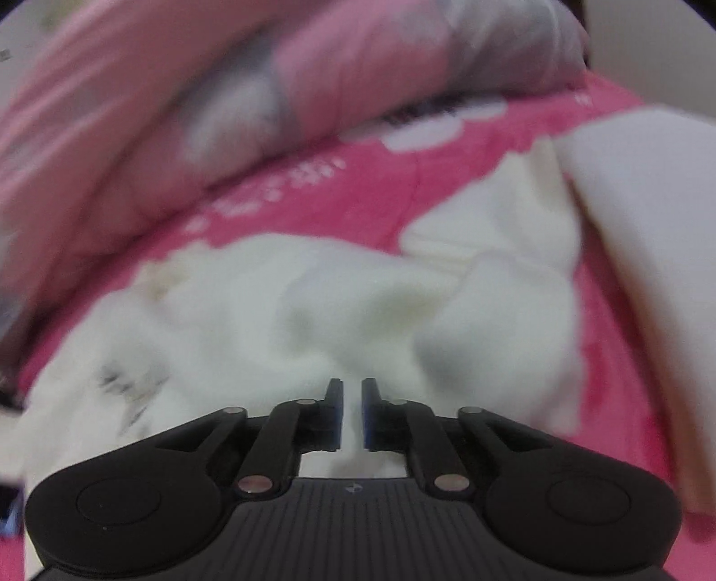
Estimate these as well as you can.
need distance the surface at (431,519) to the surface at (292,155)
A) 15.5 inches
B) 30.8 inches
A
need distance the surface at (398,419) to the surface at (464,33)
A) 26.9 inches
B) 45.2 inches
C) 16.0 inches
C
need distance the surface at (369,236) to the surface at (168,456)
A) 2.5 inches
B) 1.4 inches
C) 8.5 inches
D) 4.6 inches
C
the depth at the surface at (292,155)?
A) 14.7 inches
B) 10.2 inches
A
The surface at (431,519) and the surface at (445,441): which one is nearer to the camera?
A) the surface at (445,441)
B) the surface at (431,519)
B
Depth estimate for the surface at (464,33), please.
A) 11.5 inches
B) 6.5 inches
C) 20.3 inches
A
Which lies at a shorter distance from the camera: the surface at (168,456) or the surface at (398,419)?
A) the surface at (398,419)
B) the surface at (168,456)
B
